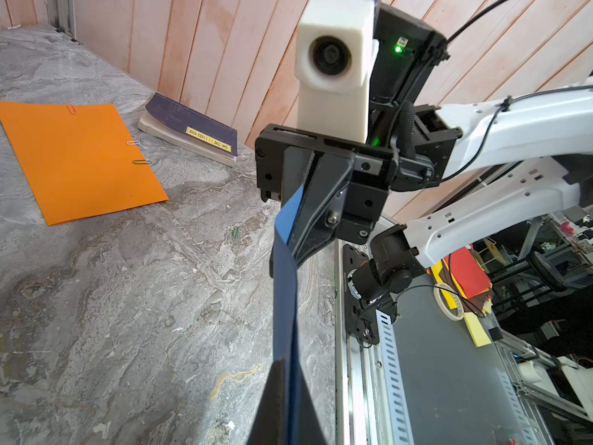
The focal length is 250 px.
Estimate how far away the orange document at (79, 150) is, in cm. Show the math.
Real size ≈ 15.8 cm
Edge pixels: (25, 175), (127, 129)
Apparent size = √((127 − 25)² + (175 − 129)²) = 112 px
Depth = focal length × real size / apparent size = 250 × 15.8 / 112 = 35.3 cm
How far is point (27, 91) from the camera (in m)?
0.382
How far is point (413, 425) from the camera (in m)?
0.388
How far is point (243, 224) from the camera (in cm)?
44.9
